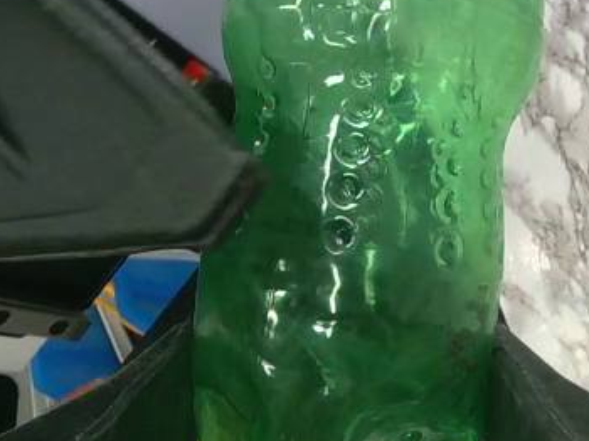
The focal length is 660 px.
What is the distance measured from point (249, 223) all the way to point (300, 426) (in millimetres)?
34

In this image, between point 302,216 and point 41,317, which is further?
point 41,317

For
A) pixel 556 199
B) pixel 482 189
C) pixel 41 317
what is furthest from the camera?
pixel 556 199

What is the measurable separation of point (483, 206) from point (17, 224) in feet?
0.240

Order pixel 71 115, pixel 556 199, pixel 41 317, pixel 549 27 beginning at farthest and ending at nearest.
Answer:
pixel 549 27, pixel 556 199, pixel 41 317, pixel 71 115

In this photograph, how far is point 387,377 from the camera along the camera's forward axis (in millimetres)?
106

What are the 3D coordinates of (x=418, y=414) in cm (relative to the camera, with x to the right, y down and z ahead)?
(2.1, 3.3, 11.0)

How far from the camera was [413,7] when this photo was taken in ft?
0.344

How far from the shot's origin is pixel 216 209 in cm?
7.9

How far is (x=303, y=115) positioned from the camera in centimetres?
10.6

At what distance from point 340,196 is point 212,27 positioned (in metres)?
0.625

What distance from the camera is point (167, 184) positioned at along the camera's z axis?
0.082 meters

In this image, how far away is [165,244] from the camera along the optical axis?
0.083m

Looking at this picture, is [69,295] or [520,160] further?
[520,160]

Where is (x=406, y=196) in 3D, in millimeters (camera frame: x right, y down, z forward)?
(18, -4, 105)

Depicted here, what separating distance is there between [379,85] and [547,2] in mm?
457

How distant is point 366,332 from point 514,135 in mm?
428

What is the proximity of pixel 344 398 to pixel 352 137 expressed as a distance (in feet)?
0.136

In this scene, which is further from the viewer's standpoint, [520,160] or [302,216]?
[520,160]

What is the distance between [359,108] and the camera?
105 millimetres

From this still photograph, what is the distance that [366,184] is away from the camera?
104 millimetres

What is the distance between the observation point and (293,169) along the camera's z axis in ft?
0.349

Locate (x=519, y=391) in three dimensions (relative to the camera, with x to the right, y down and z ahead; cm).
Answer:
(3.4, 2.6, 9.6)
